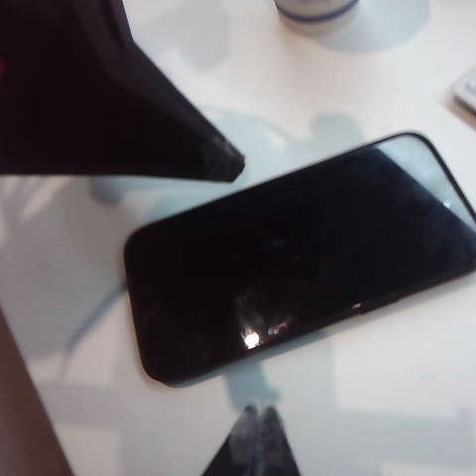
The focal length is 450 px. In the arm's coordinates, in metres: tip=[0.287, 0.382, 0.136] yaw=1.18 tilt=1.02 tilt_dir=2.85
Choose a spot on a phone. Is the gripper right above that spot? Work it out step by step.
Phone: pixel (297, 253)
Going straight down, the gripper lands at: (316, 438)
Gap right in the picture ≈ -0.008 m
Gap up in the picture ≈ 0.078 m
Picture right, in the arm's axes = (cos(yaw), sin(yaw)) = (cos(1.18), sin(1.18)) = (0.381, 0.925)
Picture up, in the arm's axes = (-sin(yaw), cos(yaw)) = (-0.925, 0.381)
Move = gap right × picture right + gap up × picture up = -0.008 × (0.381, 0.925) + 0.078 × (-0.925, 0.381) = (-0.075, 0.022) m
New position = tip + move = (0.287, 0.382) + (-0.075, 0.022) = (0.212, 0.404) m
Length of the move = √((-0.075)² + 0.022²) = 0.078 m
Lined up (within 0.02 m)? 0.078 ≥ 0.02, so no
